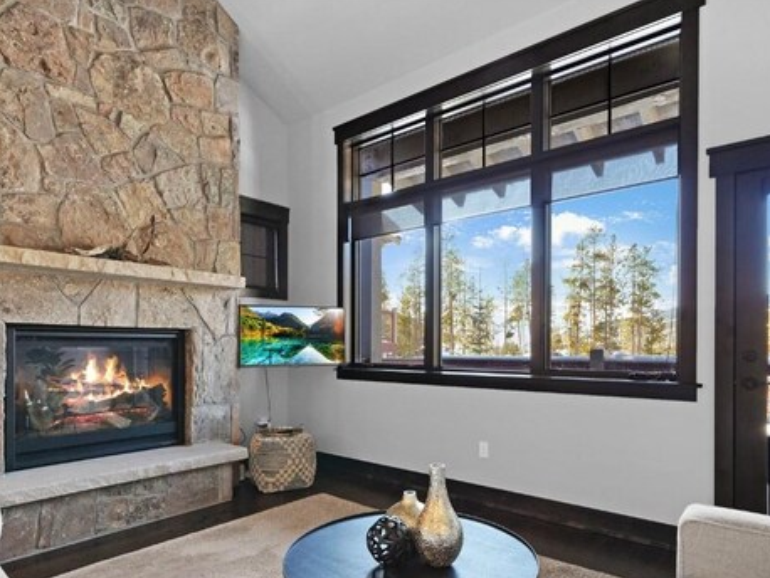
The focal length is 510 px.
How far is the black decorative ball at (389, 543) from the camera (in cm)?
162.7
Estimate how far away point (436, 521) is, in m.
1.621
